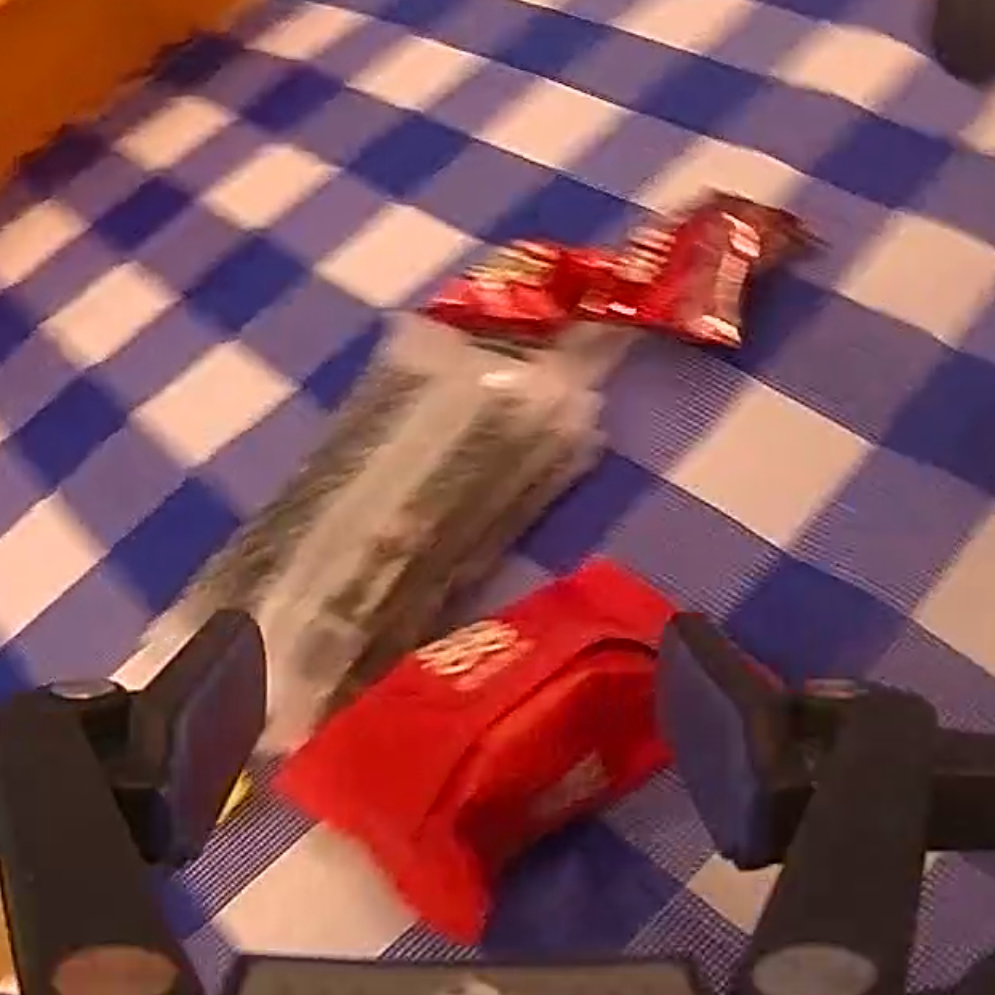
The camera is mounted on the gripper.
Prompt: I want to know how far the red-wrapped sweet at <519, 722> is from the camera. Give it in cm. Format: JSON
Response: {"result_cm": 16.1}

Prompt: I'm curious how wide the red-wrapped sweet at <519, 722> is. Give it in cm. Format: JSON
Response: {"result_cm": 3.4}

